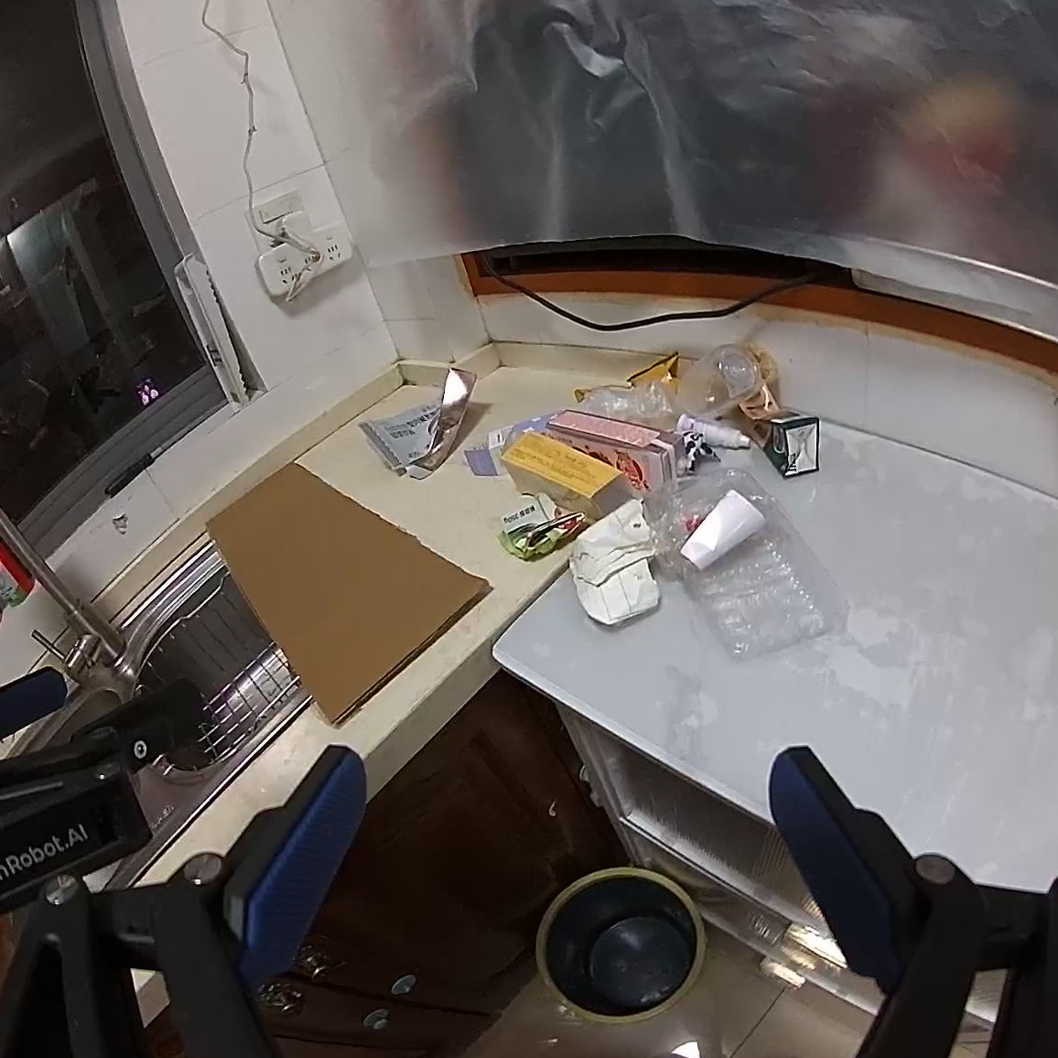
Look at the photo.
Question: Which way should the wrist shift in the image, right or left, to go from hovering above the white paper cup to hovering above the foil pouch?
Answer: Left

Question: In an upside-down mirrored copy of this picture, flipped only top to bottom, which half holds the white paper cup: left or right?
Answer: Right

